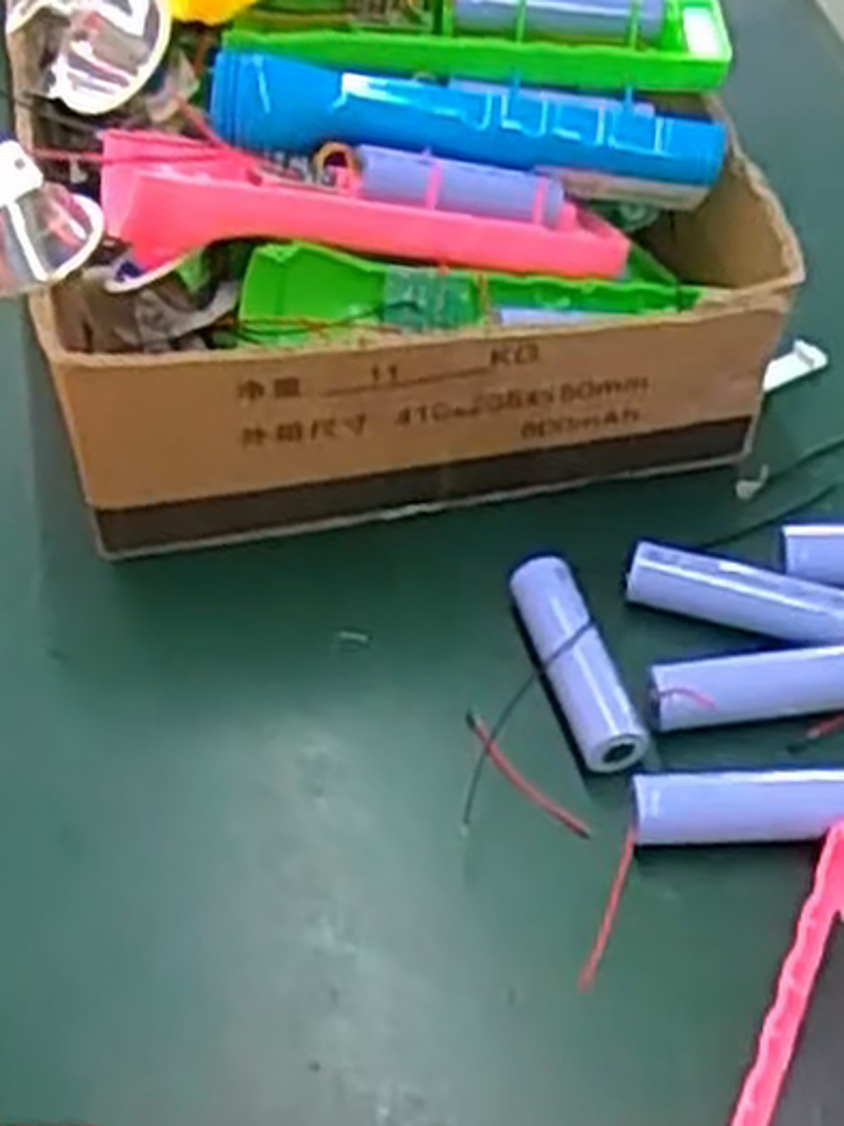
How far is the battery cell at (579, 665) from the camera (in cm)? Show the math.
Edges: (525, 561), (626, 774)
Actual size ≈ 6.6 cm
Size in pixels = √((626 − 525)² + (774 − 561)²) = 236 px
Focal length ≈ 1610 px
Distance = focal length × actual size / size in pixels = 1610 × 6.6 / 236 = 45.0 cm
